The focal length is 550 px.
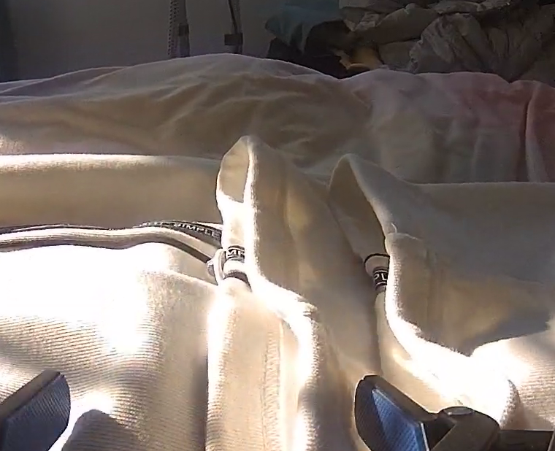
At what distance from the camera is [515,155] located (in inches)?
16.73

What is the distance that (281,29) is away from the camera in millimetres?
1358

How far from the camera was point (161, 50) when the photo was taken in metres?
1.59

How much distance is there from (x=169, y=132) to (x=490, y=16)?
99.2cm

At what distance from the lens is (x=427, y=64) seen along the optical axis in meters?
1.09

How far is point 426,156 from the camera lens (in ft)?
1.32

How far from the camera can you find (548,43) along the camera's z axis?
43.36 inches

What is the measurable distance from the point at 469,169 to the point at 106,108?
0.940 ft

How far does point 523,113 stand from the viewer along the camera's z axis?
1.630ft

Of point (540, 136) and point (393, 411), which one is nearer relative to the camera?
point (393, 411)

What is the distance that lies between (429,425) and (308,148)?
32.3 centimetres

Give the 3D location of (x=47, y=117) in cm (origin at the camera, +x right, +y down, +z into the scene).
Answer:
(-18.2, -8.9, 40.4)

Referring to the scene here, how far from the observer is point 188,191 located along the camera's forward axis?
11.62 inches

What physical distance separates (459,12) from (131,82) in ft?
3.03

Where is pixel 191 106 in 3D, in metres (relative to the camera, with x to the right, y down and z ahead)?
(-0.067, -0.094, 0.424)

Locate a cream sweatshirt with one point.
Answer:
(72, 302)
